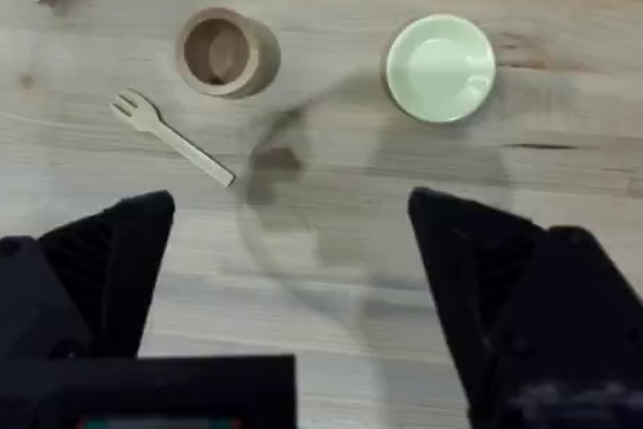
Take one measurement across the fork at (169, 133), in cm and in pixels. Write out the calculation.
Real size ≈ 11.6 cm
Edge pixels: (115, 95), (234, 180)
Apparent size = √((234 - 115)² + (180 - 95)²) = 146 px
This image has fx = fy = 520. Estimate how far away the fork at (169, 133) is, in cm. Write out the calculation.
Depth = focal length · real size / apparent size = 520 · 11.6 / 146 = 41.3 cm
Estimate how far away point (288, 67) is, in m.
0.405
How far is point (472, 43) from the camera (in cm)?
38.7
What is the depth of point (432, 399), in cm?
42.2
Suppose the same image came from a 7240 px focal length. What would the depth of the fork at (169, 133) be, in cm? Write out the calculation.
Depth = focal length · real size / apparent size = 7240 · 11.6 / 146 = 575.2 cm
